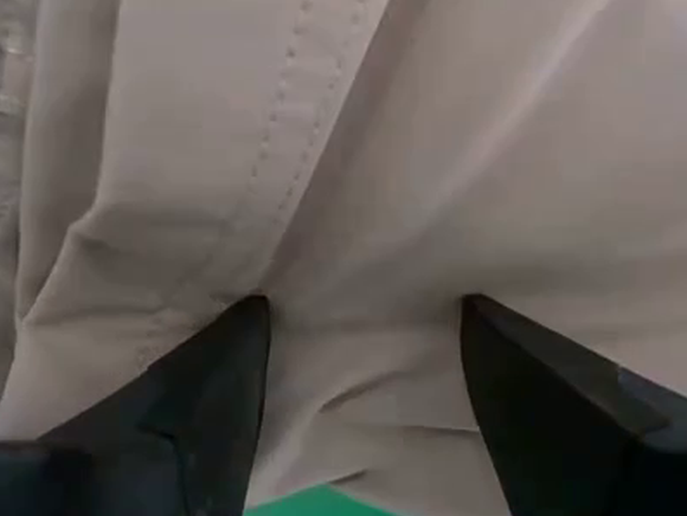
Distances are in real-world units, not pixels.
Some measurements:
Question: Distance, point <549, 438> to point <172, 387>?
Answer: 51 millimetres.

Question: What is the depth value of point <549, 438>?
Answer: 79 millimetres.

Question: Now find how far point <511, 393> is from point <466, 135>.
Answer: 43 millimetres.

Question: Estimate the distance between the camera and point <573, 269>.
Answer: 109 millimetres.

Question: the depth at point <172, 387>?
Answer: 69 millimetres.

Question: How far does the camera sit from point <466, 135>?
Answer: 96 millimetres.

Question: Estimate the real-world distance between point <346, 246> and point <379, 229>.
Answer: 7 millimetres.

